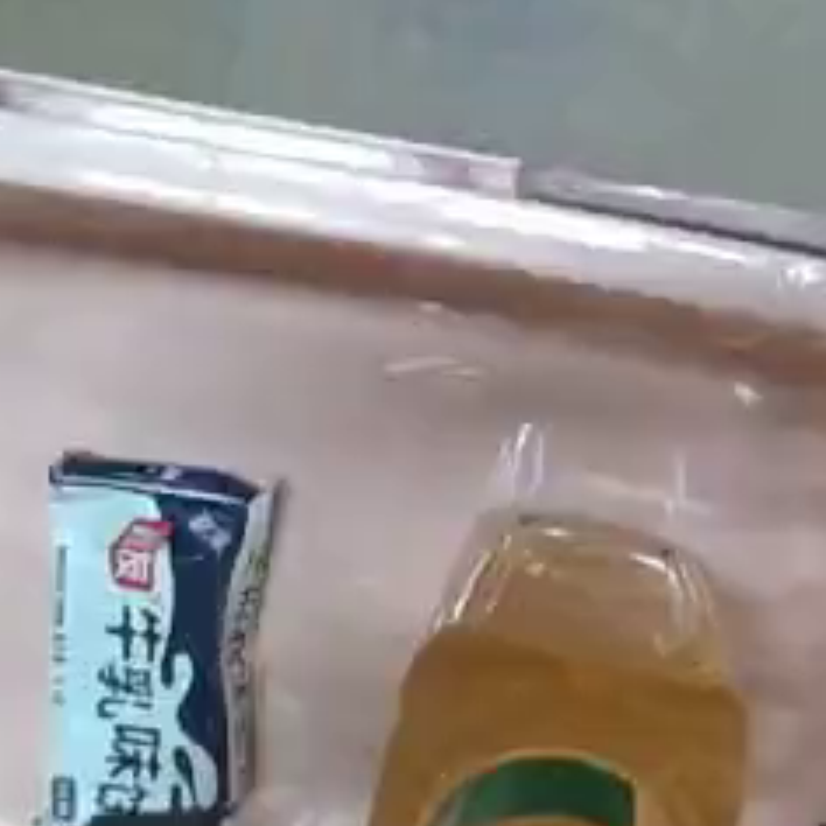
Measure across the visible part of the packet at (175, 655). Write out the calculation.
True span ~ 4.2 cm
Opposite edges: (54, 651), (253, 659)
Span in pixels = sqrt((253 - 54)**2 + (659 - 651)**2) = 199 px
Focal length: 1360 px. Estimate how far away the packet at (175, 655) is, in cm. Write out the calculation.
Depth = focal length * true span / span in pixels = 1360 * 4.2 / 199 = 28.7 cm
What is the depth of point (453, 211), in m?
0.14
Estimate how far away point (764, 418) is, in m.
0.30
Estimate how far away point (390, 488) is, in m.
0.30
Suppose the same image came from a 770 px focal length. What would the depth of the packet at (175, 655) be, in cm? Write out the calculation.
Depth = focal length * true span / span in pixels = 770 * 4.2 / 199 = 16.3 cm
